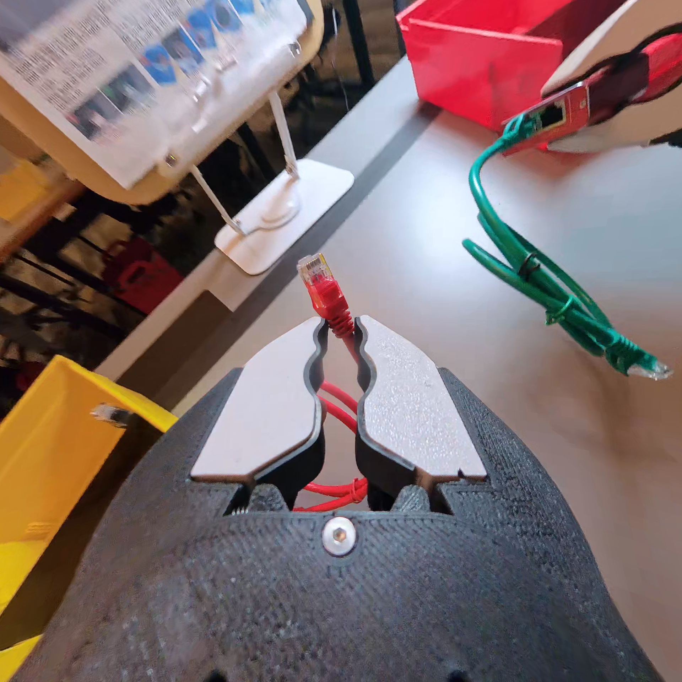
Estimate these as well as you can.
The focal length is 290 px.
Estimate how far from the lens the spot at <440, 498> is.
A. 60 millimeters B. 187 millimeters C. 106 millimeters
A
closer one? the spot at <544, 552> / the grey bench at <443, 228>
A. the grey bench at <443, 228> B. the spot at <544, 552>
B
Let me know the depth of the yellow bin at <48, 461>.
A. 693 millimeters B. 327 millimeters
B
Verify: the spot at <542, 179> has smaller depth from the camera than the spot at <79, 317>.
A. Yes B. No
A
